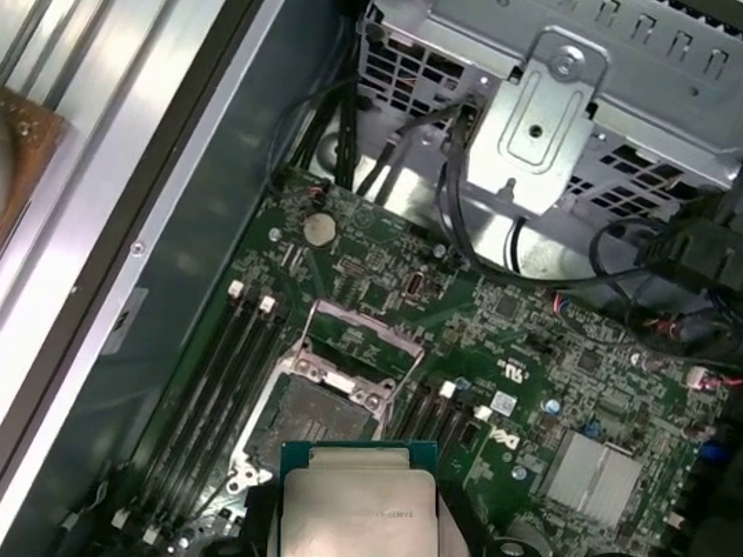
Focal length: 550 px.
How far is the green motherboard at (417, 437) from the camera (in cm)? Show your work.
True size ≈ 30.1 cm
Endpoints: (195, 331), (654, 550)
Size in pixels = √((654 - 195)² + (550 - 331)²) = 509 px
Distance = focal length × true size / size in pixels = 550 × 30.1 / 509 = 32.5 cm
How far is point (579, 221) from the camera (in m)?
0.349
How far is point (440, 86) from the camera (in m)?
0.294
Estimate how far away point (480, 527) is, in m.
0.125
